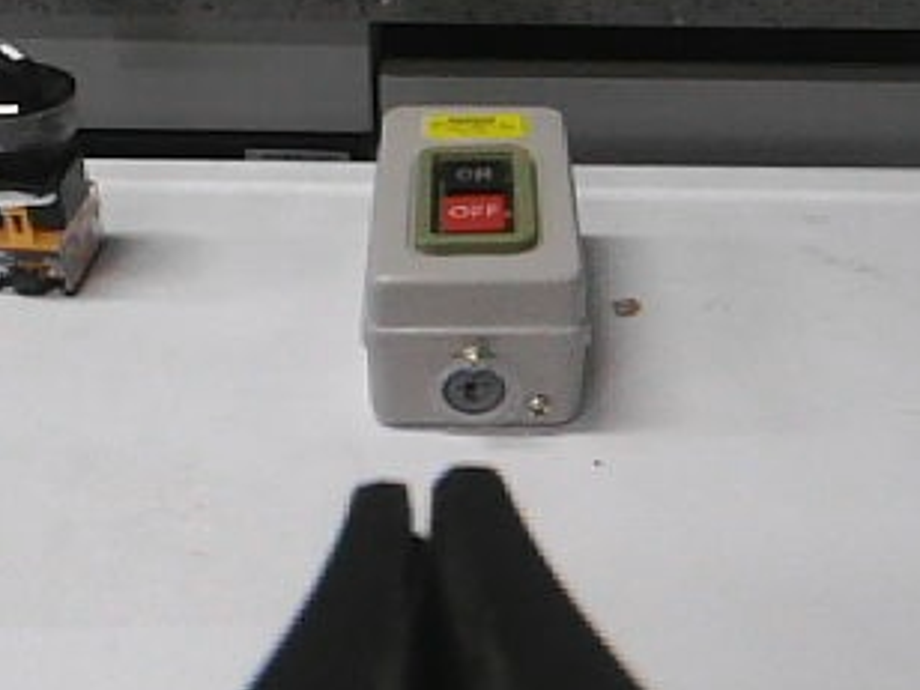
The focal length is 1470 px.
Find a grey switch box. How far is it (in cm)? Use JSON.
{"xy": [473, 279], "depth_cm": 37.1}
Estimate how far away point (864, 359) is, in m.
0.421
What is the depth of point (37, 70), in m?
0.441
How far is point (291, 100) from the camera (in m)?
0.527
